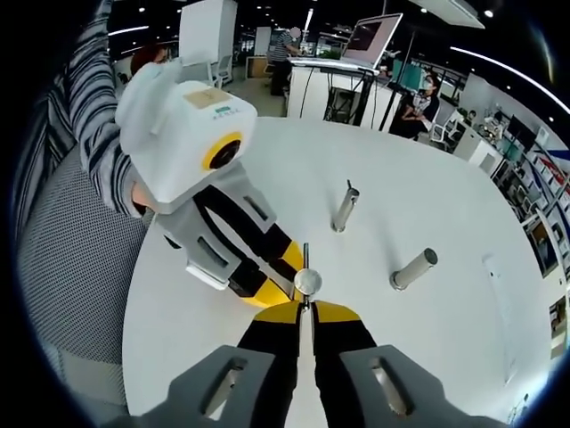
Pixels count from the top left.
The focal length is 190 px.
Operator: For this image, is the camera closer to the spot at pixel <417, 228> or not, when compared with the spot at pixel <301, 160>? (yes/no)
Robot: yes
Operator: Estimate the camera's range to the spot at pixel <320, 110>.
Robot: The spot at pixel <320, 110> has a depth from the camera of 179.2 centimeters.
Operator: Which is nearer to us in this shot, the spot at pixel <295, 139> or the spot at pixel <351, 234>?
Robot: Of the two, the spot at pixel <295, 139> and the spot at pixel <351, 234>, the one nearest the camera is the spot at pixel <351, 234>.
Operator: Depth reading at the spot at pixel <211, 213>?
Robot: The picture puts the spot at pixel <211, 213> at a depth of 23.1 centimeters.
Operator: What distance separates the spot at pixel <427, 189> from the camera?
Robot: The z-distance from the camera to the spot at pixel <427, 189> is 33.2 centimeters.
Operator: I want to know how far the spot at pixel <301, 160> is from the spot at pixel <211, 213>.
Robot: From the spot at pixel <301, 160> to the spot at pixel <211, 213> it is 18.4 centimeters.
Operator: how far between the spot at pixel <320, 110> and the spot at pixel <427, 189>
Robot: Measured in 3D, the distance from the spot at pixel <320, 110> to the spot at pixel <427, 189> is 183.1 centimeters.
